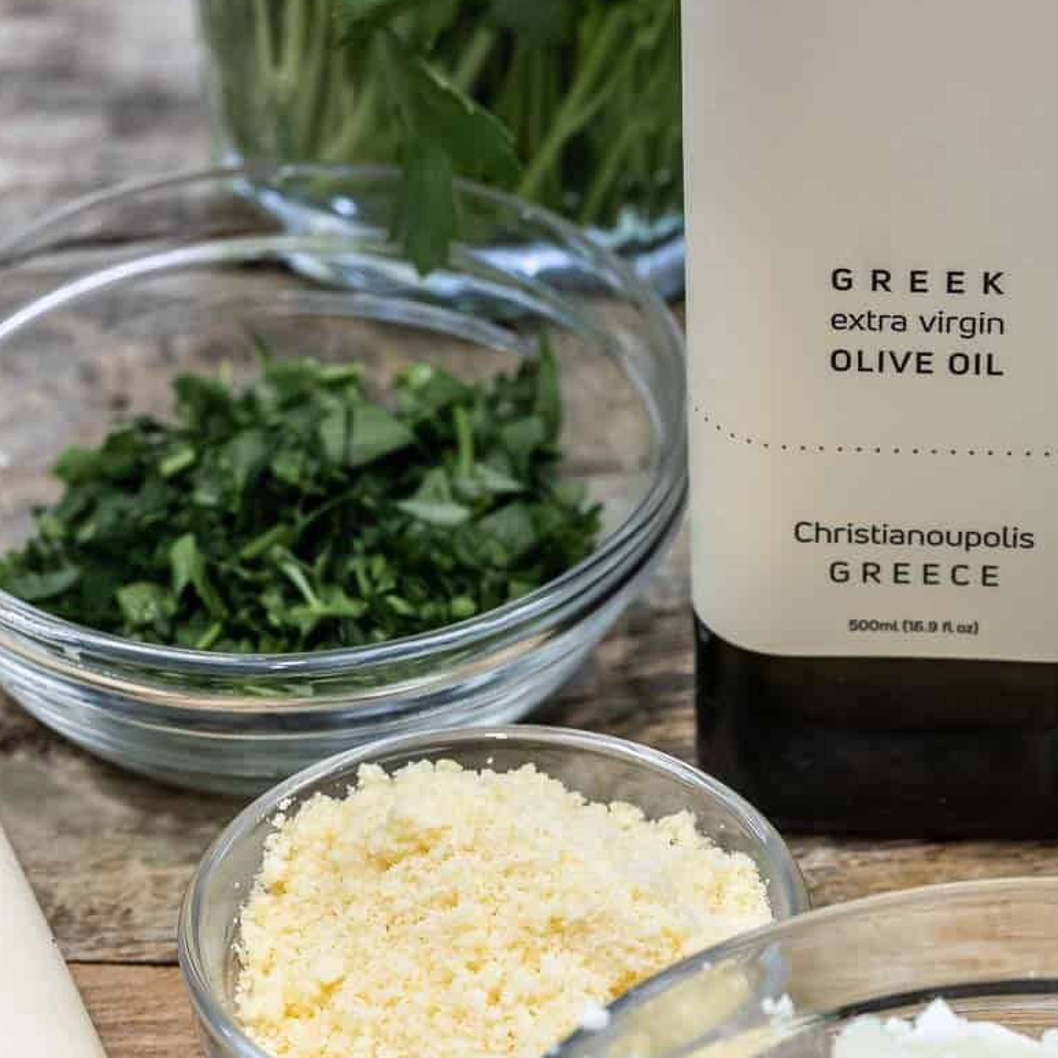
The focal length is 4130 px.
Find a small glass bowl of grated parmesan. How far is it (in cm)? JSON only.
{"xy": [451, 929], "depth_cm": 61.7}
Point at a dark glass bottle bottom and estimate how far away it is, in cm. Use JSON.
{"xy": [912, 739], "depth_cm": 66.9}
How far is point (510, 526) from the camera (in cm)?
70.7
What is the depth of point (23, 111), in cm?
85.6
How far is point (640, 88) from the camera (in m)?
0.760
